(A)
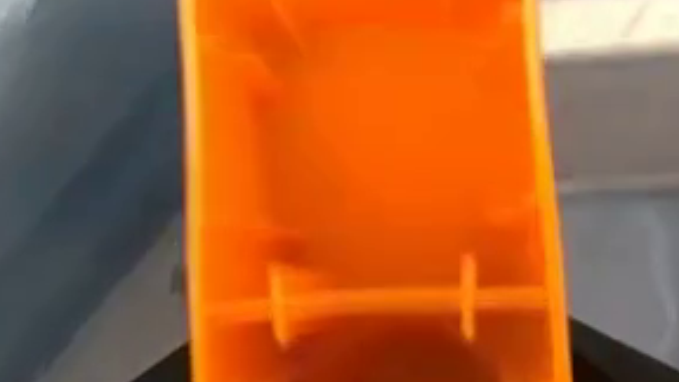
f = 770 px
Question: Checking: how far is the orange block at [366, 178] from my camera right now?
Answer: about 88mm

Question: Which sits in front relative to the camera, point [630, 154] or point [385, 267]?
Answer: point [385, 267]

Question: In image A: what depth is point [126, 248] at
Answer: about 148mm

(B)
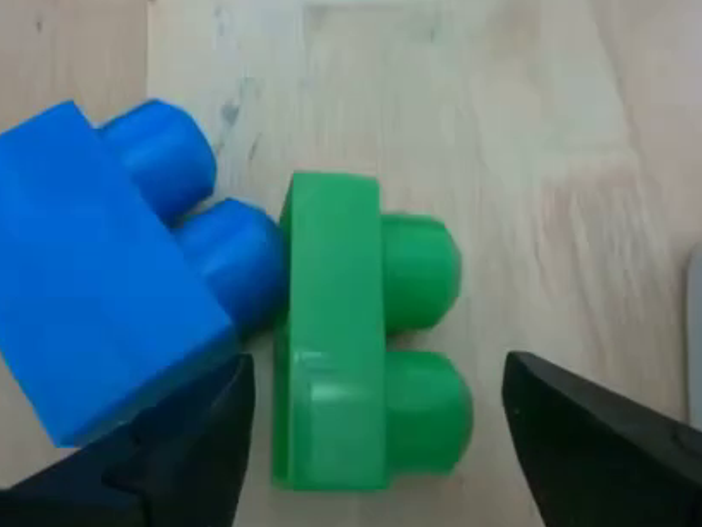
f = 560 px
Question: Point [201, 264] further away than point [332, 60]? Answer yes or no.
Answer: no

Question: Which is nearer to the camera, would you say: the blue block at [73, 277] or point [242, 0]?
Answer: the blue block at [73, 277]

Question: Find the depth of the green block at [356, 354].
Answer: about 104mm

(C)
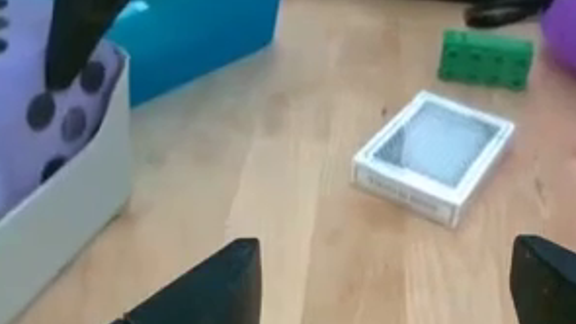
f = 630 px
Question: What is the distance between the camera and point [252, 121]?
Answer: about 412mm

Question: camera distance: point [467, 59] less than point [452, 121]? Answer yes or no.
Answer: no

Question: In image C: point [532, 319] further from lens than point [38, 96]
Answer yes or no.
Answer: no

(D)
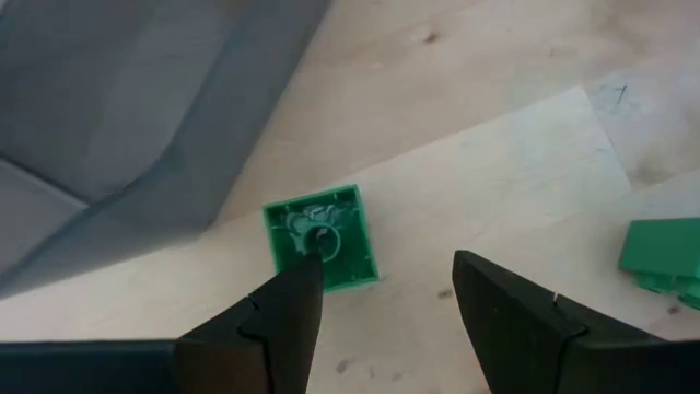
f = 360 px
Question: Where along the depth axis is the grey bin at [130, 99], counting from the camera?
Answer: about 135mm

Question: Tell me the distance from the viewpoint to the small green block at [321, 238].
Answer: about 111mm

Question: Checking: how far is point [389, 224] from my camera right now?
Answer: about 129mm

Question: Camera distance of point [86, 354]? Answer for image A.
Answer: about 149mm

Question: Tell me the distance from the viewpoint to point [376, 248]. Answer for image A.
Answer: about 89mm

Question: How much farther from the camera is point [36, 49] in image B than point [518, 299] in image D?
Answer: 77mm

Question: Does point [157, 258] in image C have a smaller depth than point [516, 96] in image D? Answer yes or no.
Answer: no

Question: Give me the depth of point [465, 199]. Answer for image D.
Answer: about 130mm

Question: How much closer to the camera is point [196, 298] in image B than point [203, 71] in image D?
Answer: 30mm

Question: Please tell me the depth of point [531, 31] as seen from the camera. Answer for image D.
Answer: about 135mm

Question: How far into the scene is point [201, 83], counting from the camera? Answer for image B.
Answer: about 150mm

